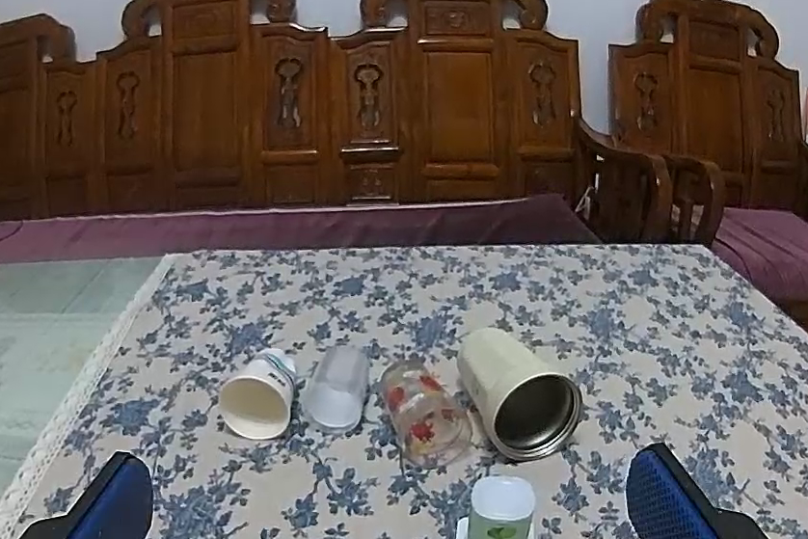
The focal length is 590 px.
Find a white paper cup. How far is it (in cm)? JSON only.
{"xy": [258, 391], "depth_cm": 55.0}
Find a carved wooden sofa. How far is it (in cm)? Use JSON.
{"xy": [258, 134], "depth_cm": 159.8}
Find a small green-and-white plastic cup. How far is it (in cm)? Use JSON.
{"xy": [499, 529], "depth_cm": 39.4}
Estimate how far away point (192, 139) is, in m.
1.598
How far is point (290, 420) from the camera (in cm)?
58.8
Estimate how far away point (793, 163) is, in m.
1.584
